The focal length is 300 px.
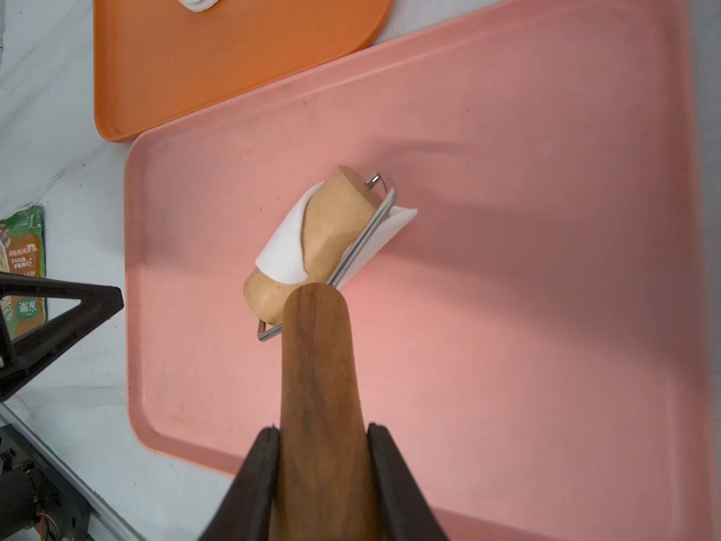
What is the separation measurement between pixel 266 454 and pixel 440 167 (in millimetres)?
173

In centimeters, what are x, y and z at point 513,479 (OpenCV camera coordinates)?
(8.2, 10.8, 17.8)

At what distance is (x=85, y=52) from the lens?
1.050 ft

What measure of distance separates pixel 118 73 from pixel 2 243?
28.1 cm

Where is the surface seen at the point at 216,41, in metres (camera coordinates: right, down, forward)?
(-0.127, -0.188, 0.252)

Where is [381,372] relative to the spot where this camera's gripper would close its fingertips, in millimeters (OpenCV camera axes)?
(23, 12, 106)

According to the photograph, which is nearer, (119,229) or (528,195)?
(528,195)

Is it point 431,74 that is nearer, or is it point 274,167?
point 431,74

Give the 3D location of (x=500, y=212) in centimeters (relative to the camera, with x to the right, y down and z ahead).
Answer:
(7.8, -3.1, 18.3)

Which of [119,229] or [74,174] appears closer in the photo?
[119,229]

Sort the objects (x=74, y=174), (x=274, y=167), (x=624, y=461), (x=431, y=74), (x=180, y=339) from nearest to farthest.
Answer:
1. (x=624, y=461)
2. (x=431, y=74)
3. (x=274, y=167)
4. (x=180, y=339)
5. (x=74, y=174)

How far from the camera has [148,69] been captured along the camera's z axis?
28.0 cm

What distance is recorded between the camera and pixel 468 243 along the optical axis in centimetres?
18.7

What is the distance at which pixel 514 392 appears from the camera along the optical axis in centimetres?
17.8

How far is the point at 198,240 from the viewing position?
25.1cm

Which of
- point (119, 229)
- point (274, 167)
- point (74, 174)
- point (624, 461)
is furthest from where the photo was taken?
point (74, 174)

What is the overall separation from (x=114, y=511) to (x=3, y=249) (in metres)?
0.349

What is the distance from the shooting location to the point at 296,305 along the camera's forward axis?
0.103m

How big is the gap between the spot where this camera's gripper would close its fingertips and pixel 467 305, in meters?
0.122

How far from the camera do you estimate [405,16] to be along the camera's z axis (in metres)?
0.203

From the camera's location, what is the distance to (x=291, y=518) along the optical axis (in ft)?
0.208

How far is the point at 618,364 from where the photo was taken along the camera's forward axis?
166 mm

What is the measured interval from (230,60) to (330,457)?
292 mm

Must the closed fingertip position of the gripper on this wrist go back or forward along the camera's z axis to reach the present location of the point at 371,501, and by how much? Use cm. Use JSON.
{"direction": "back", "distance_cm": 2.5}

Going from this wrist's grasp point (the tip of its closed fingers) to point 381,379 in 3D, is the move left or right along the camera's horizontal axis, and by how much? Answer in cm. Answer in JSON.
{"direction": "right", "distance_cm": 2.4}

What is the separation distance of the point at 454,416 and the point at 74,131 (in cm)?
48.0

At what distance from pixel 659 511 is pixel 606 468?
0.076 ft
